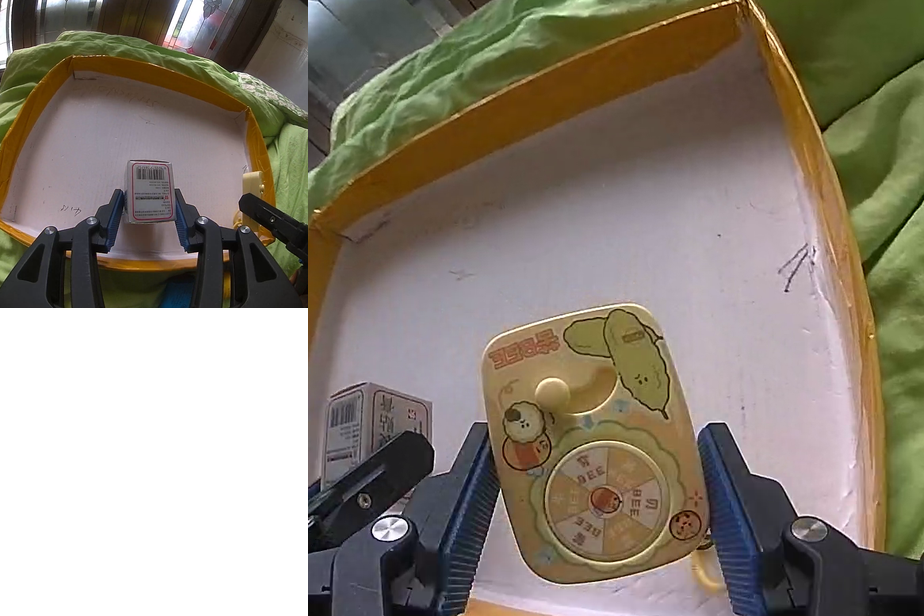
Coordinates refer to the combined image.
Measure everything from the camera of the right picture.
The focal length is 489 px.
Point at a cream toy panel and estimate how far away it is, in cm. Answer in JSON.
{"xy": [590, 414], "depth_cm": 10.3}
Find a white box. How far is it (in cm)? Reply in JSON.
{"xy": [371, 422], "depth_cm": 17.1}
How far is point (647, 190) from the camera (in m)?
0.203
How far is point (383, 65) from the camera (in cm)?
97.4
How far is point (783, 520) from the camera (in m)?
0.080
